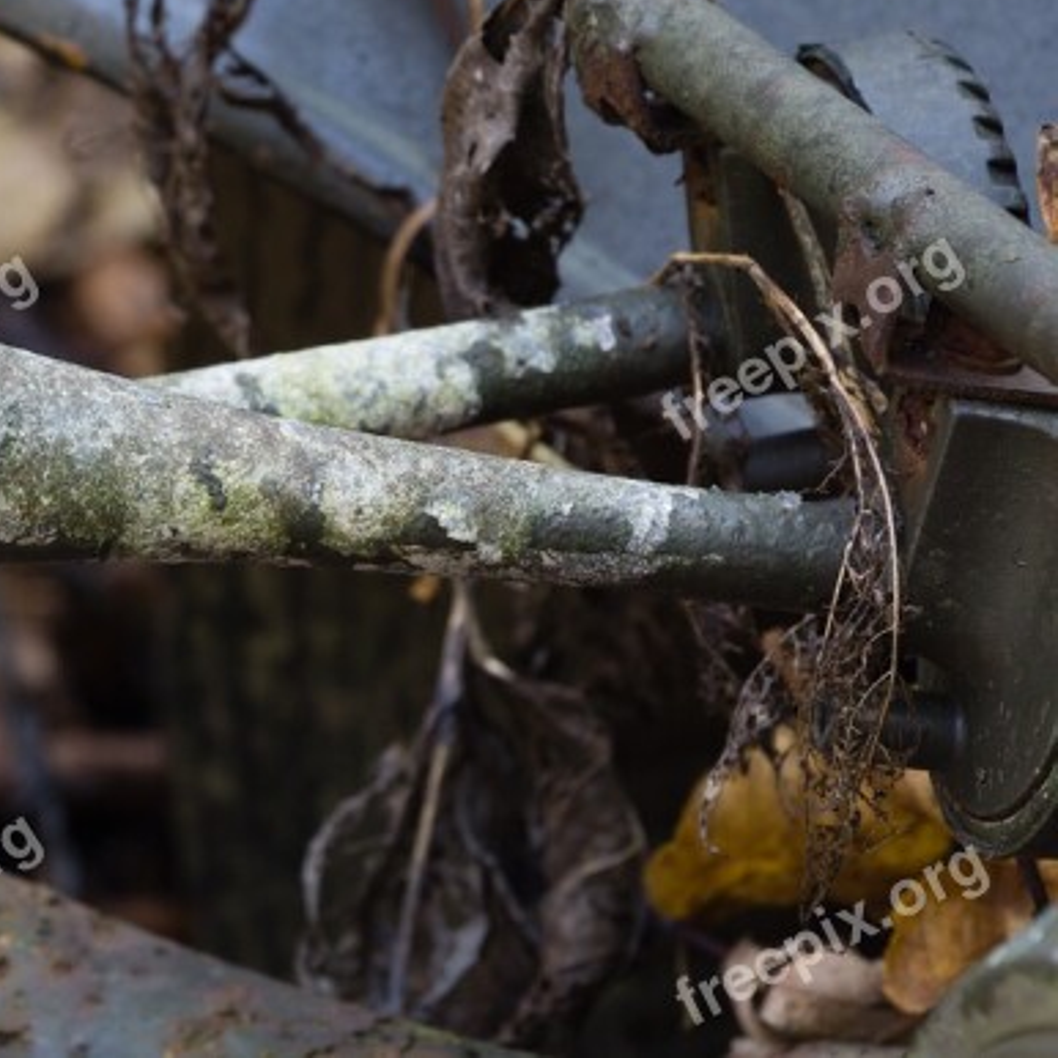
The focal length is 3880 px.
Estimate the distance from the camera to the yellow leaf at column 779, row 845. I'd say 56.6 centimeters.
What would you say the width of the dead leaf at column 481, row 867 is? roughly 4.7 centimeters
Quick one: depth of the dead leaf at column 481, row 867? Roughly 59.4 centimeters from the viewpoint.
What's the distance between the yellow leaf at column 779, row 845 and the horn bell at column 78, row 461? The distance is about 15.8 centimeters.
